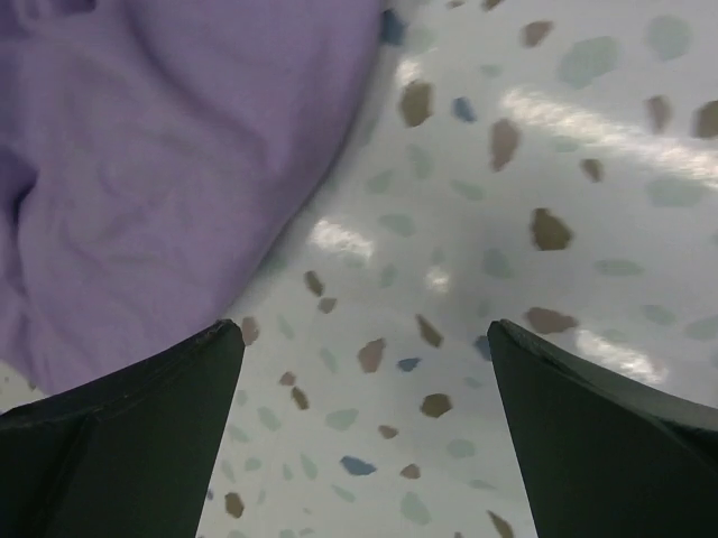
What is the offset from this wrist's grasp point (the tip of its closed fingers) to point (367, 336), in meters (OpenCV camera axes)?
(0.001, 0.012, 0.070)

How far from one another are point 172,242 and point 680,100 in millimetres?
243

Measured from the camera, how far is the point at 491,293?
0.19 meters

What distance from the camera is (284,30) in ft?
0.65

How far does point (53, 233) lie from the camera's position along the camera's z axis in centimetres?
27.6

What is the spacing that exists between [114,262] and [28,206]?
76mm

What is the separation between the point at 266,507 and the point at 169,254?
0.533 ft

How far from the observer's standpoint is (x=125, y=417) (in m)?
0.08

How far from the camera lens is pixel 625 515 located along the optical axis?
0.07m

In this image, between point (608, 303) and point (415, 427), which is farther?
point (415, 427)

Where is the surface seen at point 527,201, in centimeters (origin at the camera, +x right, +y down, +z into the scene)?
(6.6, -3.1, 18.1)

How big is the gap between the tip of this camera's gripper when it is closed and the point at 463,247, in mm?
69

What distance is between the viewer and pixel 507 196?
0.18m

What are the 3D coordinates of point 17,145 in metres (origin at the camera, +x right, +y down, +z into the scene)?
(-0.219, -0.082, 0.273)

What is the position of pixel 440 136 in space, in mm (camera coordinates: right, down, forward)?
(31, -59, 187)

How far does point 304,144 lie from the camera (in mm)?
192

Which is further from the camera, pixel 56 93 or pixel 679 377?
pixel 56 93

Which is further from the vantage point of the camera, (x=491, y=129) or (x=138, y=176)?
(x=138, y=176)

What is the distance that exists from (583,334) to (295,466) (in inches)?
6.77

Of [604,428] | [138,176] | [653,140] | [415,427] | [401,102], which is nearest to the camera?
[604,428]

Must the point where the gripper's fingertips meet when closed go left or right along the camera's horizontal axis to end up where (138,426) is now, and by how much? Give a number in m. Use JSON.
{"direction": "left", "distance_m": 0.042}

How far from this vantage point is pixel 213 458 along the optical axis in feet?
0.41

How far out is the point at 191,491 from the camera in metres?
0.11

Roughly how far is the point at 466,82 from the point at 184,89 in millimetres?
142

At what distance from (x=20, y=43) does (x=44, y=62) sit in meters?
0.02

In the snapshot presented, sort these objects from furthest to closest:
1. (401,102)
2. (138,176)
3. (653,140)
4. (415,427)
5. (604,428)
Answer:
1. (138,176)
2. (415,427)
3. (401,102)
4. (653,140)
5. (604,428)

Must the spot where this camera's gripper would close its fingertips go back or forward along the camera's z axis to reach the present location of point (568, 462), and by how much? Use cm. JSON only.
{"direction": "back", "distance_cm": 5.7}
